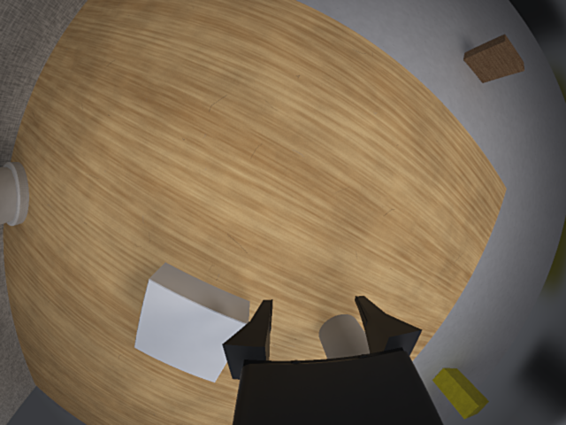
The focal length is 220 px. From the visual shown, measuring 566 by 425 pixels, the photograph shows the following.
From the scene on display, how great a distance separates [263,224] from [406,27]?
64.72 inches

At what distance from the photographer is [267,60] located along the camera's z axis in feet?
0.569

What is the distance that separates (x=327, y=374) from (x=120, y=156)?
0.237m

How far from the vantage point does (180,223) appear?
19.0cm

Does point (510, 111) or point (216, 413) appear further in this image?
point (510, 111)

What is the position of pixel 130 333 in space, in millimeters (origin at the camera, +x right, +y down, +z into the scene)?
(-188, 148, 202)

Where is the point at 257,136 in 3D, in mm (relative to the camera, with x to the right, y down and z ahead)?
(-22, -65, 185)

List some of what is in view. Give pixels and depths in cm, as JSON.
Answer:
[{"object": "cylinder", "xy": [343, 337], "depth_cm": 18.5}, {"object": "box", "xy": [188, 322], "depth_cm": 16.4}]

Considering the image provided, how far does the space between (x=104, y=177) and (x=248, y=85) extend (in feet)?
0.551

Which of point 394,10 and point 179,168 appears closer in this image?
point 179,168

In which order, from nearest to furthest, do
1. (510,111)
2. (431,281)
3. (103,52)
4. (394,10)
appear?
(103,52) → (431,281) → (394,10) → (510,111)

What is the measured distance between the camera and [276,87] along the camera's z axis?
0.587 ft

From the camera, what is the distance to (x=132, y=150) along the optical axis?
0.568 ft

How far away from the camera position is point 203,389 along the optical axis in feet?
0.741

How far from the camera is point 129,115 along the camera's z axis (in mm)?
167

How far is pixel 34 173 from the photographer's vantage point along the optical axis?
6.14 inches

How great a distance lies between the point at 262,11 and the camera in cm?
16.2

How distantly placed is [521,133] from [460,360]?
8.103 ft
